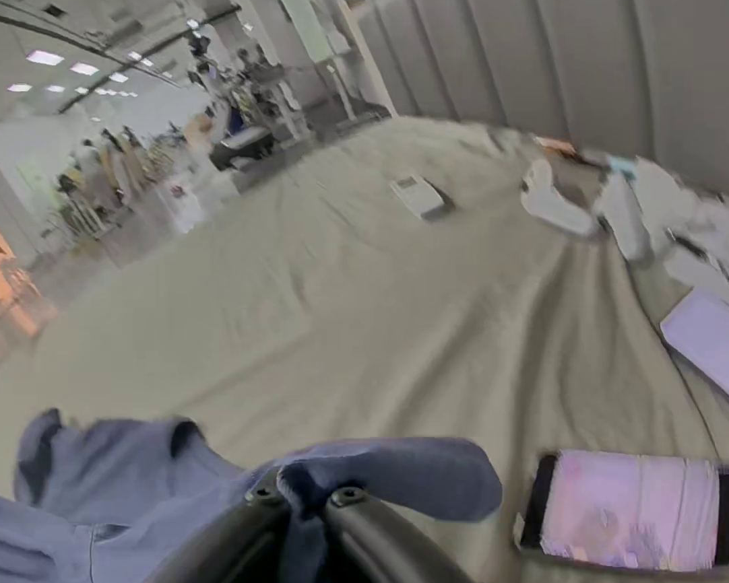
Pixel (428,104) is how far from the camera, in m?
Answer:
About 0.87 m.
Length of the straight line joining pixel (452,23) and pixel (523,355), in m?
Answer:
About 0.64 m.
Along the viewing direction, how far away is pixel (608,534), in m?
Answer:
About 0.17 m.
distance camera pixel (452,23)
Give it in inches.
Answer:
About 24 in.
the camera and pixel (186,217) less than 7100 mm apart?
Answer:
Yes.
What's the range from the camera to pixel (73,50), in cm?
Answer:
About 477 cm.
